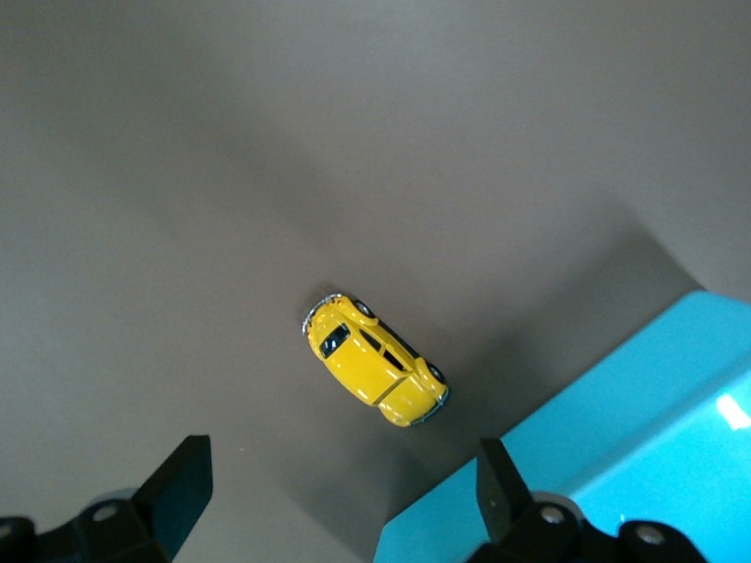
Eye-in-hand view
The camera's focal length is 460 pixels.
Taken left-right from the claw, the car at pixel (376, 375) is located 0.011 meters right.
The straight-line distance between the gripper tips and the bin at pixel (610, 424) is 0.165 meters.
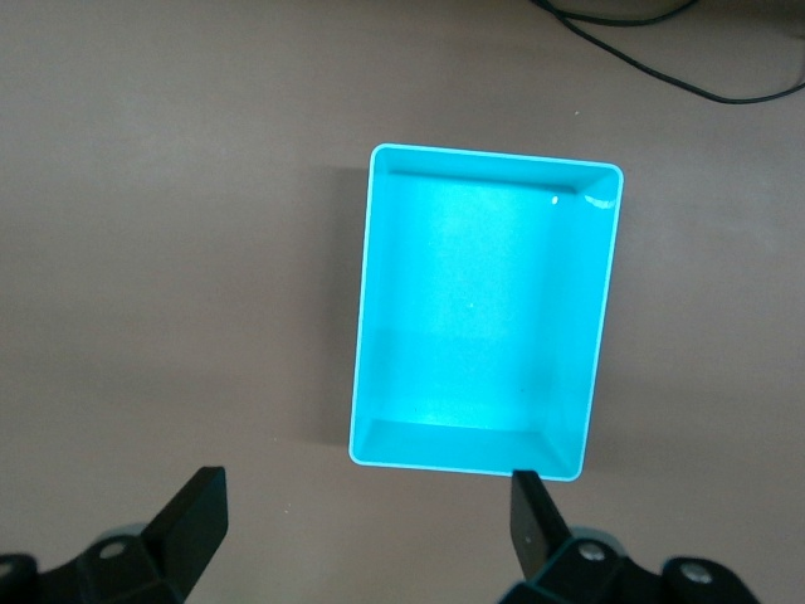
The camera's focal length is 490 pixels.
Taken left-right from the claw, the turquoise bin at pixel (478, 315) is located 0.101 meters right.
